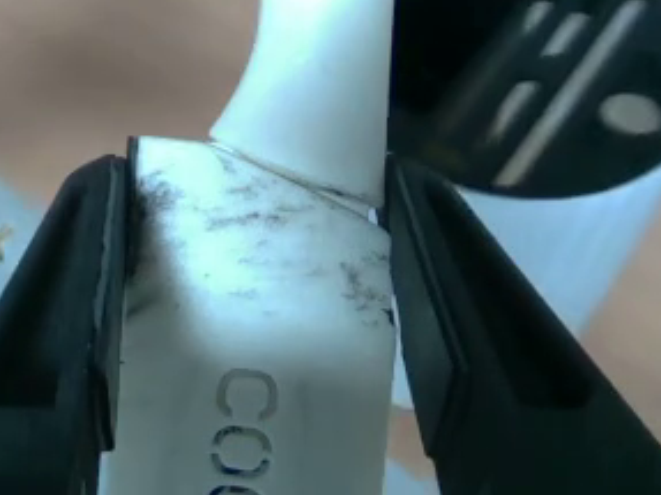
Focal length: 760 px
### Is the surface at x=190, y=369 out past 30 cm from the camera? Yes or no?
No.

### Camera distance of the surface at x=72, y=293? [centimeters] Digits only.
9.6

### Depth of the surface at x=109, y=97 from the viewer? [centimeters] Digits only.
57.7

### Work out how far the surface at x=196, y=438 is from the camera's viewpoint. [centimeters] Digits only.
12.2

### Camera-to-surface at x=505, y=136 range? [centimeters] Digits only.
29.6

